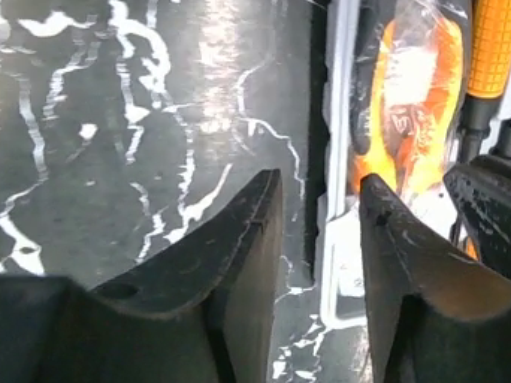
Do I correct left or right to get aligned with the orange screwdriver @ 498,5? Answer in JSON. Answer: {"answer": "right"}
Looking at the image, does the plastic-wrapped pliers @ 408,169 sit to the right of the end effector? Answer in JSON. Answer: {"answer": true}
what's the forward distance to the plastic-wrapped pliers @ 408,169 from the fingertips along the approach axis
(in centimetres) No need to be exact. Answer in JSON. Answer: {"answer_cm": 8}
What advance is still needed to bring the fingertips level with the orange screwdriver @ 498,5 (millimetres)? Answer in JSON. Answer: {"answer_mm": 120}
